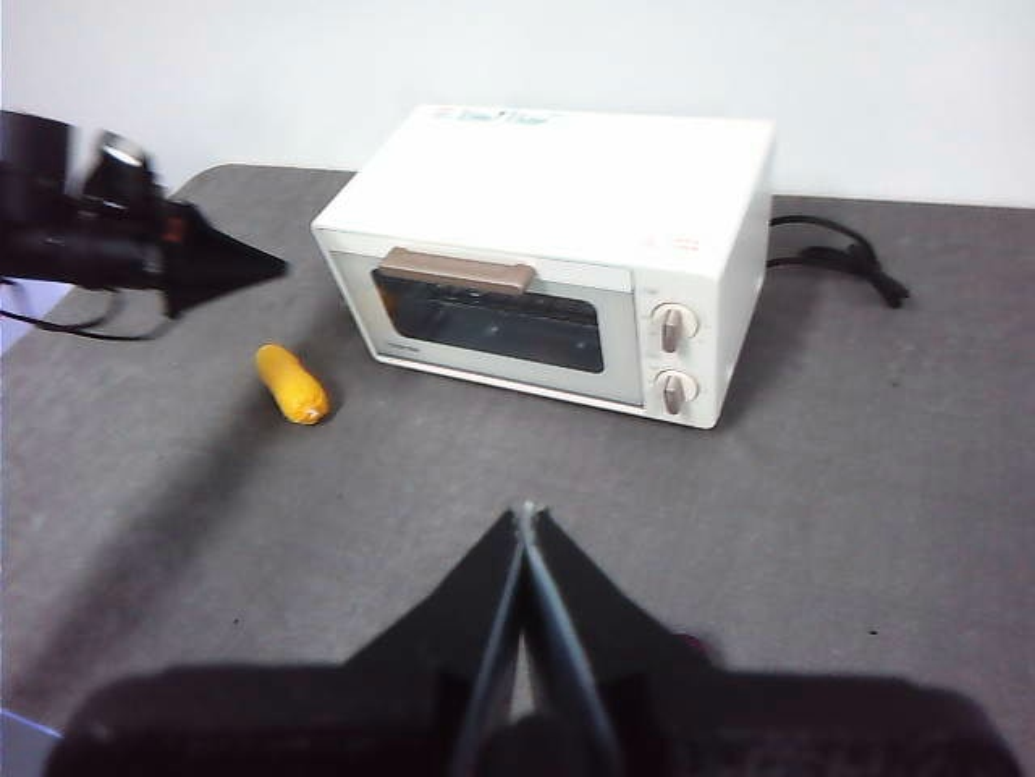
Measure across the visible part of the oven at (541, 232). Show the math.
Actual span ≈ 26.3 cm
Edge pixels: (510, 389), (566, 113)
Apparent span = √((566 - 510)² + (389 - 113)²) = 282 px
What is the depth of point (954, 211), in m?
0.820
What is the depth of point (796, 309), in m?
0.757
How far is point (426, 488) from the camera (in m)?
0.678
